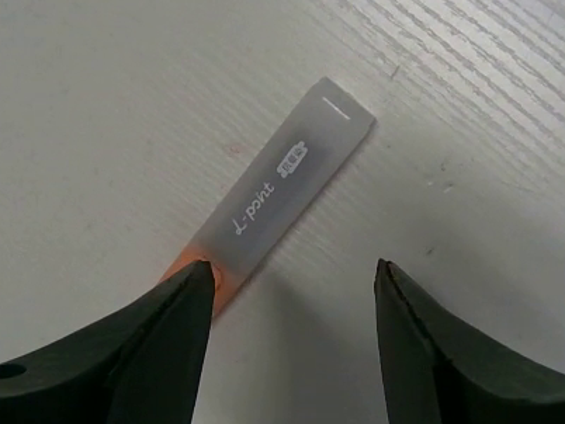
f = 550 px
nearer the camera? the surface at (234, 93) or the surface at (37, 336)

surface at (234, 93)

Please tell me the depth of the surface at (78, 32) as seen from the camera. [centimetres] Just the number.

21.0

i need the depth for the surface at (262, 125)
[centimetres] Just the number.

19.5

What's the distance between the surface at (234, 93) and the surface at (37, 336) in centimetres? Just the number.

13.2

